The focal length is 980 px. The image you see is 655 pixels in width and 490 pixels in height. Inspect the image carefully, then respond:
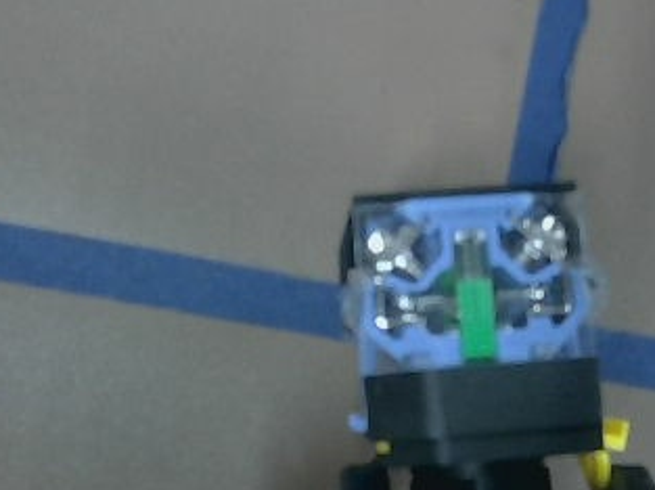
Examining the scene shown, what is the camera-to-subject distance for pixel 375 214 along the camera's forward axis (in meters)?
0.136

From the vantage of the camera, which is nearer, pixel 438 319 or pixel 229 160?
pixel 438 319

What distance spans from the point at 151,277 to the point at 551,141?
7.2 cm

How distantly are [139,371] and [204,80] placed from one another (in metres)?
0.049

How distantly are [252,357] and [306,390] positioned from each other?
0.011 meters

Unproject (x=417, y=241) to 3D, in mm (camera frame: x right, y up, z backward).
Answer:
(12, 0, -134)

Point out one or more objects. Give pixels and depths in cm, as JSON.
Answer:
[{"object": "button", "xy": [473, 319], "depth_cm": 13.2}]

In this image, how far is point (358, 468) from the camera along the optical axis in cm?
15.1

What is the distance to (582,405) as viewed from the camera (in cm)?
13.0

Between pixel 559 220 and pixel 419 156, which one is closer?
pixel 559 220

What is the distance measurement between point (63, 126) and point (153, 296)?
0.031 m

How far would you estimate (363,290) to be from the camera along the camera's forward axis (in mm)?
136

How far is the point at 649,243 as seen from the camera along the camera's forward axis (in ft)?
0.551

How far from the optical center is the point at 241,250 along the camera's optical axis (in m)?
0.165

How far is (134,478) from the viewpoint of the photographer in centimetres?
16.1

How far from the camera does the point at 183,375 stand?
0.163 m

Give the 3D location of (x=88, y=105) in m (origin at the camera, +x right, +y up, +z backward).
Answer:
(-0.039, 0.023, -0.167)
